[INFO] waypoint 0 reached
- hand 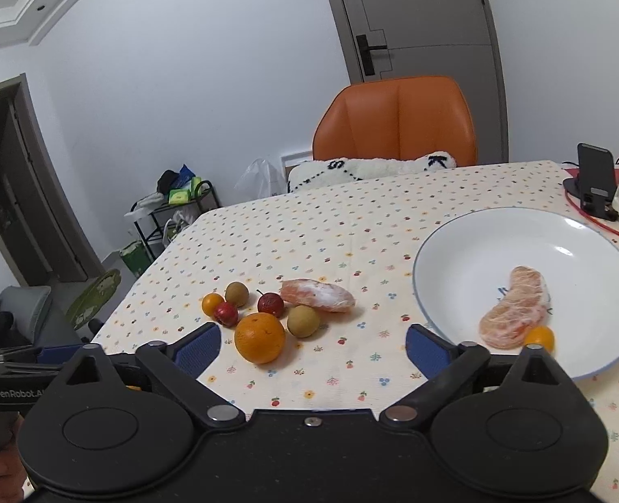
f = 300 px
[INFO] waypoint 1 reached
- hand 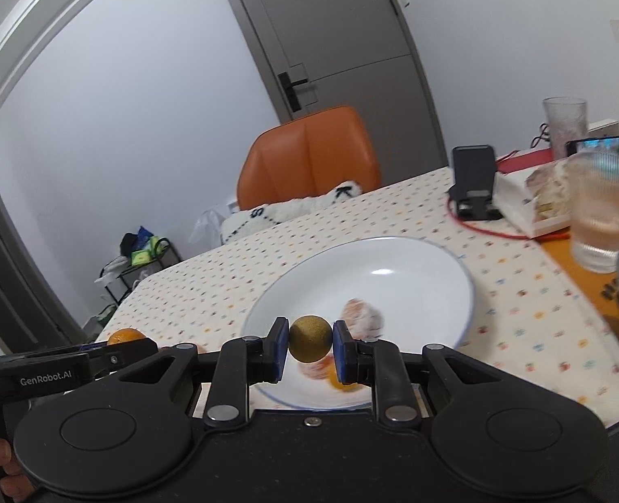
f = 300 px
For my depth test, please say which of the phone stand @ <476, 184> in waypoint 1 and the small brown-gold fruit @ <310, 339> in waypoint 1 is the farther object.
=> From the camera's viewpoint, the farther of the phone stand @ <476, 184> in waypoint 1 and the small brown-gold fruit @ <310, 339> in waypoint 1 is the phone stand.
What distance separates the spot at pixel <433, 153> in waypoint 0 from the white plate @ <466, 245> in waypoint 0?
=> The distance from the spot at pixel <433, 153> in waypoint 0 to the white plate @ <466, 245> in waypoint 0 is 479 millimetres.
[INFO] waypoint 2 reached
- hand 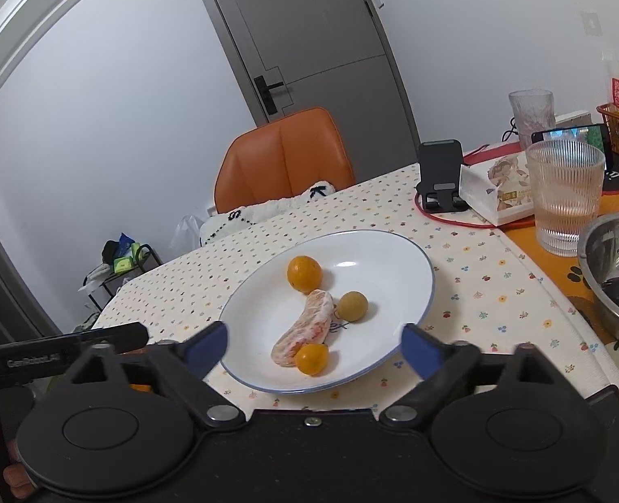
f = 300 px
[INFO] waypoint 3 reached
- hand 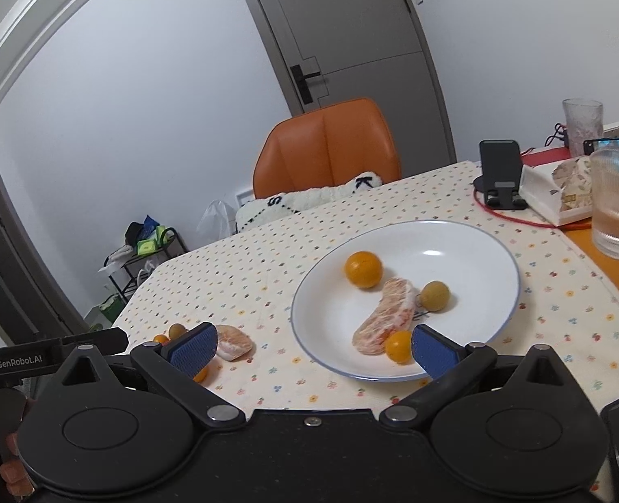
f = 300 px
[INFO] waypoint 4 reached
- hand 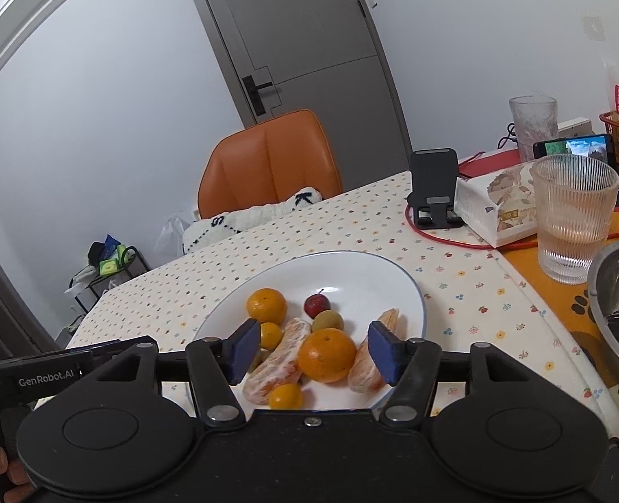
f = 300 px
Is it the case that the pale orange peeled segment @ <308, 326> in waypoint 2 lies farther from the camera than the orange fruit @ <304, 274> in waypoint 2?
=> no
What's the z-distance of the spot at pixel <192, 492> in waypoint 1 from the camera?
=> The estimated depth of the spot at pixel <192, 492> in waypoint 1 from the camera is 34 millimetres.
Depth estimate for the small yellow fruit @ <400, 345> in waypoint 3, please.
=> Seen from the camera, the small yellow fruit @ <400, 345> in waypoint 3 lies at a depth of 213 millimetres.
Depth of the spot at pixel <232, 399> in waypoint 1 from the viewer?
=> The camera is separated from the spot at pixel <232, 399> in waypoint 1 by 62 millimetres.
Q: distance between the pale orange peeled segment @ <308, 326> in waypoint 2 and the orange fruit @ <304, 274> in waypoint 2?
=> A straight line from the pale orange peeled segment @ <308, 326> in waypoint 2 to the orange fruit @ <304, 274> in waypoint 2 would be 76 millimetres long.
